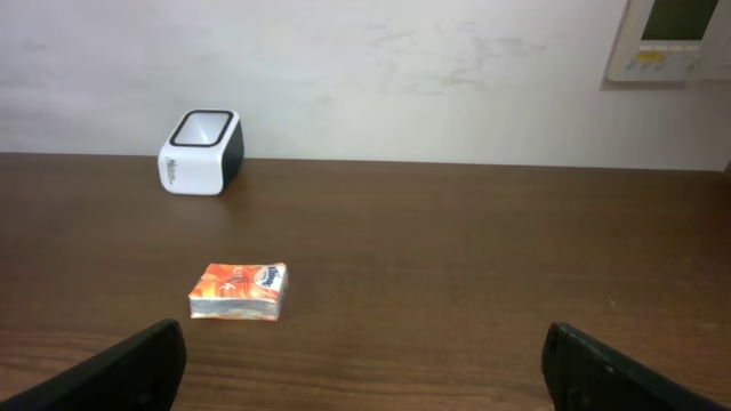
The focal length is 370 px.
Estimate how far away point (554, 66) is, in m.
0.536
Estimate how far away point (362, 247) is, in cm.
41.7
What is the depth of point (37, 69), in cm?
57.3
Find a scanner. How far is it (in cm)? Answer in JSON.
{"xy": [201, 151], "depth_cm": 49.2}
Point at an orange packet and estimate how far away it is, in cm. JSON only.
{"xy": [238, 290], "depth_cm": 31.0}
